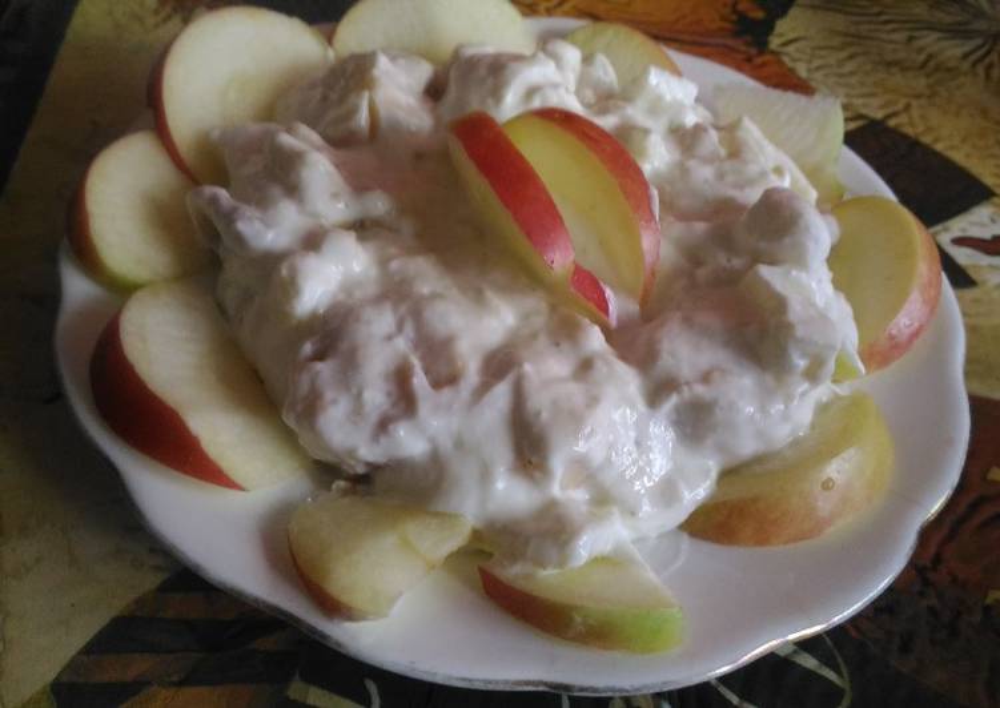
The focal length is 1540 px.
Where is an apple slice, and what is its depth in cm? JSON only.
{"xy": [189, 391], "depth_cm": 38.1}
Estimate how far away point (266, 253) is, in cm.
40.0
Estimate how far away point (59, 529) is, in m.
0.40
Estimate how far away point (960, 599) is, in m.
0.44
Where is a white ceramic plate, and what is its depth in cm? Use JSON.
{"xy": [695, 575], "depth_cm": 38.6}
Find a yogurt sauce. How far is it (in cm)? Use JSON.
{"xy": [493, 338], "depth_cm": 39.1}
